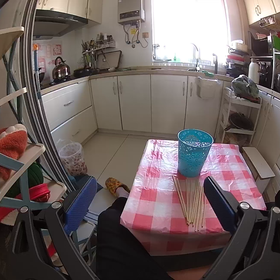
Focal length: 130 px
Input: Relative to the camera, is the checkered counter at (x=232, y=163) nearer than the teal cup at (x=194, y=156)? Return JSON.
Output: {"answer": false}
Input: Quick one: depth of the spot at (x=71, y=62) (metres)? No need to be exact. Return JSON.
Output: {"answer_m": 1.6}
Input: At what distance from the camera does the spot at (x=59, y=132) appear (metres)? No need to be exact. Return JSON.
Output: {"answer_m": 1.1}
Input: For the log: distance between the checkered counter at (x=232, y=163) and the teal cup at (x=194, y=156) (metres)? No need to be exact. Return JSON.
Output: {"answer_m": 0.3}
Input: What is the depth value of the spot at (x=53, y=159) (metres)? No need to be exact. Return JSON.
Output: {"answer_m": 0.5}
